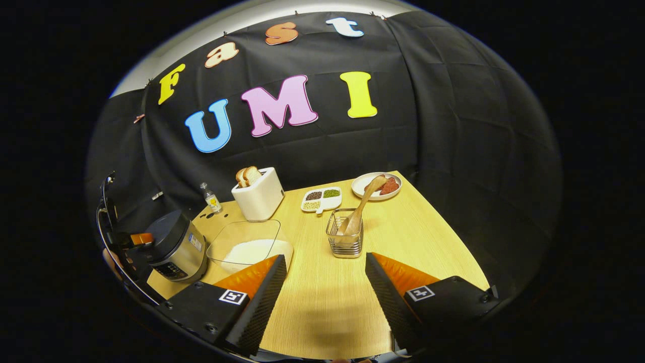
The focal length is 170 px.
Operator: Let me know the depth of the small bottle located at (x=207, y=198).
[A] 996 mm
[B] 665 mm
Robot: B
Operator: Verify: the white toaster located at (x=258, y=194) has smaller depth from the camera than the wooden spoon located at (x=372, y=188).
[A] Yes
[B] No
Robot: B
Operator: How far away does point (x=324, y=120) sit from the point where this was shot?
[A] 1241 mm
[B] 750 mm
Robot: B
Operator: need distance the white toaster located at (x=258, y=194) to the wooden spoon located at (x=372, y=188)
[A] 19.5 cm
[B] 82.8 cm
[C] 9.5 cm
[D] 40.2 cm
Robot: D
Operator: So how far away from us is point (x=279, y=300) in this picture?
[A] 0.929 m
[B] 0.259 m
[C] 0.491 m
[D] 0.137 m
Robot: B
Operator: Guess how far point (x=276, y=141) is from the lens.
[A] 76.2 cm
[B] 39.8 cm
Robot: A
